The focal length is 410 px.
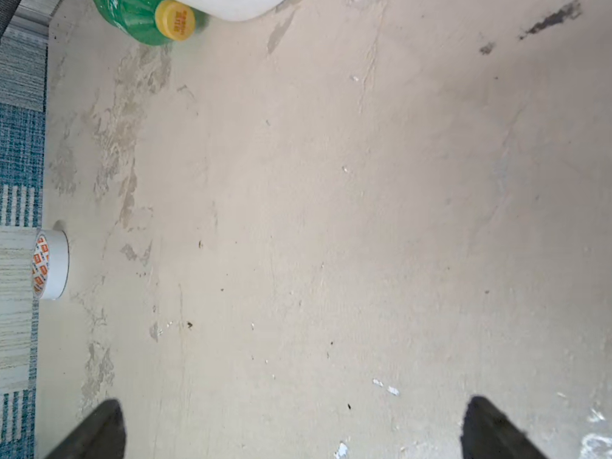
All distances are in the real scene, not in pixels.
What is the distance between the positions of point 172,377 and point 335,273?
206 mm

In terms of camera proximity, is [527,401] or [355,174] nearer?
[527,401]

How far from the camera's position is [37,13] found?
2.364 ft

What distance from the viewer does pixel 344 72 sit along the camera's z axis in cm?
25.3

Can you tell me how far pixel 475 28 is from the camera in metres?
0.20

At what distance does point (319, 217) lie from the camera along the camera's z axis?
263 millimetres

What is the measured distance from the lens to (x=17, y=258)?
2.274 feet

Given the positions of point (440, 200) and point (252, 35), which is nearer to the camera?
point (440, 200)

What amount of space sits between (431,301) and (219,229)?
18.4cm

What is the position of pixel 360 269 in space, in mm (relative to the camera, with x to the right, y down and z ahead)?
(31, 20, 241)

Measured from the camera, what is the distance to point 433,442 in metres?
0.21

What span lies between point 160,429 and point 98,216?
257 millimetres

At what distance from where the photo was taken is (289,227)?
281mm

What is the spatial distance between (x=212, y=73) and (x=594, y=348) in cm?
31.8

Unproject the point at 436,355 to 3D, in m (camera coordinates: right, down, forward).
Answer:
(0.064, 0.057, 0.210)

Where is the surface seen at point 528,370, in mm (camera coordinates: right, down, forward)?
(94, 55, 183)

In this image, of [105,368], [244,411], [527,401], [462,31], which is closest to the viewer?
[527,401]

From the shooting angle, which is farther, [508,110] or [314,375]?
[314,375]

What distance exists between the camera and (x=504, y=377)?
190 mm

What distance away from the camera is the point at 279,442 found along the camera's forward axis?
0.28m

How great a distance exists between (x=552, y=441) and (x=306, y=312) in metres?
0.14

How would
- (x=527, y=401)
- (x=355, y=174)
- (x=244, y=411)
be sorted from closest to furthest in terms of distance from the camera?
(x=527, y=401)
(x=355, y=174)
(x=244, y=411)

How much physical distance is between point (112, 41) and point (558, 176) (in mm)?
531
